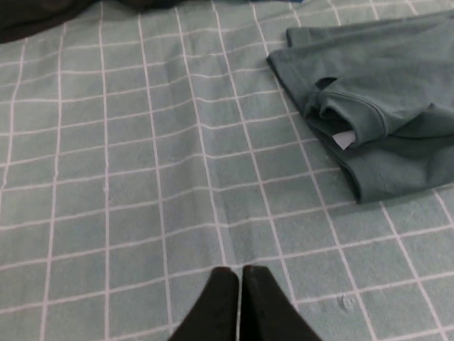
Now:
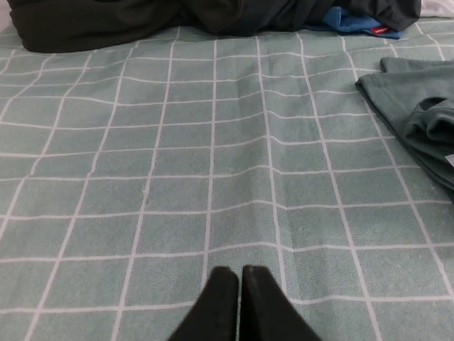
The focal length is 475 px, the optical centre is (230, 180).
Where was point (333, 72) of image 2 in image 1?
[247, 47]
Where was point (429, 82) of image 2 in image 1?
[326, 53]
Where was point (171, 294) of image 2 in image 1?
[142, 275]
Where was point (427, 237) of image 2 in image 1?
[322, 200]
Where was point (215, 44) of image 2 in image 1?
[139, 22]
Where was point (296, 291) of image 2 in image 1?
[232, 258]
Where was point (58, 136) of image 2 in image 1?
[17, 142]
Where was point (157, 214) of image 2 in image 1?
[119, 209]
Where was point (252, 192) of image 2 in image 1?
[191, 179]
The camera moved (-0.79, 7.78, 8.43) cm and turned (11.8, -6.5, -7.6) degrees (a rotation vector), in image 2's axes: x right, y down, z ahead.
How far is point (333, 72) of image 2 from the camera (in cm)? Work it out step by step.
Same point in image 1: (247, 47)
Lens distortion: small
Corrected for the turn = (247, 47) rotated by (-11.8, 6.5, 7.6) degrees = (311, 154)
Shift in y = 154 − 72 = 82 px
Pixels from centre = 154 − 180 = -26 px
Depth = (focal length × move down − pixels from centre × move ahead) ÷ shift = (475 × 7.78 − (-26) × 8.43) ÷ 82 = (3695.5 − (-219.18)) ÷ 82 = 3914.68 ÷ 82 = 47.7 cm
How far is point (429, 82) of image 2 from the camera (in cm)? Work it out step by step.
Same point in image 1: (326, 53)
Lens distortion: small
Corrected for the turn = (326, 53) rotated by (-11.8, 6.5, 7.6) degrees = (390, 168)
Shift in y = 168 − 82 = 86 px
Pixels from centre = 168 − 180 = -12 px
Depth = (focal length × move down − pixels from centre × move ahead) ÷ shift = (475 × 7.78 − (-12) × 8.43) ÷ 86 = (3695.5 − (-101.16)) ÷ 86 = 3796.66 ÷ 86 = 44.1 cm
